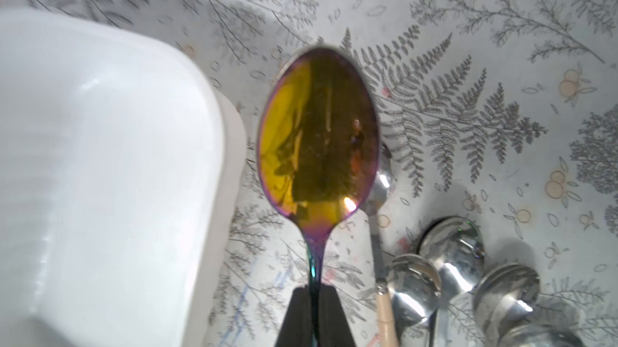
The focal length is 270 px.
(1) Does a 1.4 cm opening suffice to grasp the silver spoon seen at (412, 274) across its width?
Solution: no
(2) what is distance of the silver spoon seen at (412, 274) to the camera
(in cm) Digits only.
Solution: 16.4
